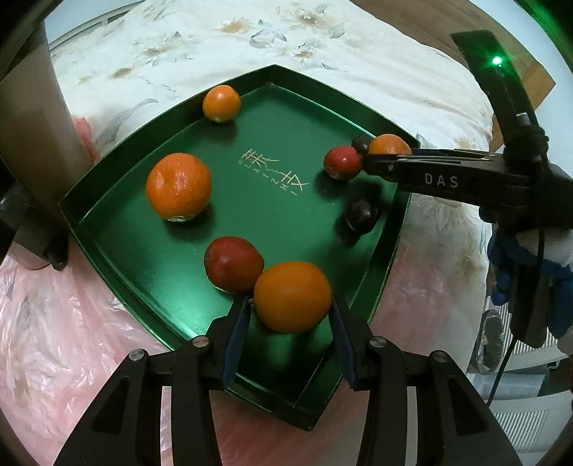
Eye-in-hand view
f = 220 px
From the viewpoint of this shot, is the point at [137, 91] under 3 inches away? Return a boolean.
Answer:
false
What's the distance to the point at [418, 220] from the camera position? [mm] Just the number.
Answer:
195
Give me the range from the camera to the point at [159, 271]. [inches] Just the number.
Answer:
4.9
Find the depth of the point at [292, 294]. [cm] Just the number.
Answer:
10.0
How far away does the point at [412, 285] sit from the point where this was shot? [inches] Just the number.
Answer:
6.3
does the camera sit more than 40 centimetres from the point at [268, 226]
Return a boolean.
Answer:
false
